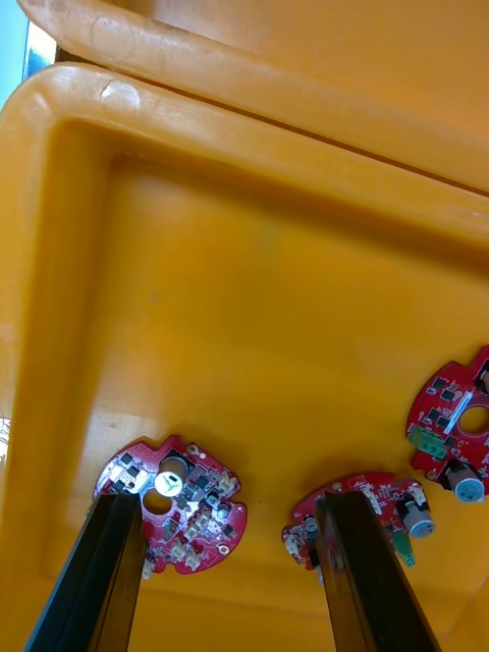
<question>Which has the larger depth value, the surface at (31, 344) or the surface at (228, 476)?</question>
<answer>The surface at (228, 476).</answer>
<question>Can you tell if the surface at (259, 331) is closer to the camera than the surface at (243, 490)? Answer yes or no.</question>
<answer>Yes.</answer>
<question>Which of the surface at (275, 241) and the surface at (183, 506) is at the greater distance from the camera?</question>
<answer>The surface at (183, 506).</answer>
